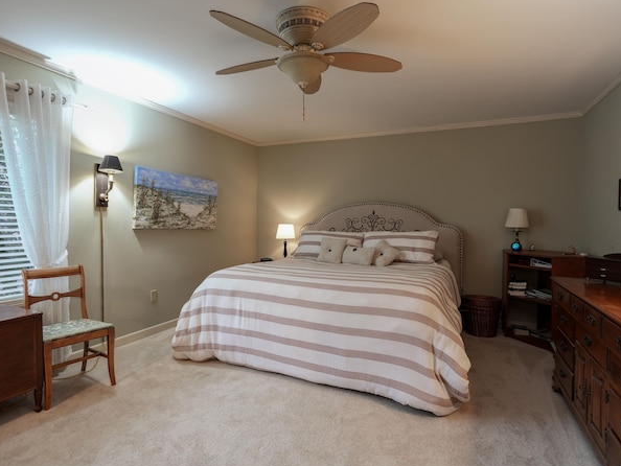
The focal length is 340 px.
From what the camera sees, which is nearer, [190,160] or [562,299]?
[562,299]

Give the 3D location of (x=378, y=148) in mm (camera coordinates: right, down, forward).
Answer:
(941, -1160, 4715)

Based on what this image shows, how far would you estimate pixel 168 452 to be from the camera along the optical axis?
179cm

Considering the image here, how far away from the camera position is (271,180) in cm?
541

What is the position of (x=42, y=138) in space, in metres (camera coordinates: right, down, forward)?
(-2.03, -0.72, 2.58)

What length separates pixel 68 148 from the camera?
2745 mm

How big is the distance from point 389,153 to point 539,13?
2663 mm

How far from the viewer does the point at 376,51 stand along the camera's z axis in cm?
253

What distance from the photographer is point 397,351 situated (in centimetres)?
228

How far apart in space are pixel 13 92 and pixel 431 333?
3356 mm

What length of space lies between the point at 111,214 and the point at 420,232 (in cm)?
330

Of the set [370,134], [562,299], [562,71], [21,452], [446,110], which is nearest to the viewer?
[21,452]

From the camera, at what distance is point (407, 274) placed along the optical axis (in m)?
3.00

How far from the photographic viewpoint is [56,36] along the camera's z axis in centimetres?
233

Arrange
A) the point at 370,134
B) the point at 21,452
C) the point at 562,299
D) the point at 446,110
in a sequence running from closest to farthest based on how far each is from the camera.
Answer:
the point at 21,452
the point at 562,299
the point at 446,110
the point at 370,134

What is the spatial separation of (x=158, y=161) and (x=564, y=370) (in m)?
4.04

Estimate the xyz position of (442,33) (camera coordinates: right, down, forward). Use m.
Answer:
(0.87, -1.32, 2.26)

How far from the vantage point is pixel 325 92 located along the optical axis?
3310 millimetres

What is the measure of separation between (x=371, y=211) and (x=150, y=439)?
11.6ft

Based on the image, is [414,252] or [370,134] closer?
[414,252]

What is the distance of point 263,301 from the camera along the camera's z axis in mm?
2725

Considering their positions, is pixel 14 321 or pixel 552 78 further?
pixel 552 78

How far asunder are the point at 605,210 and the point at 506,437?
2419mm
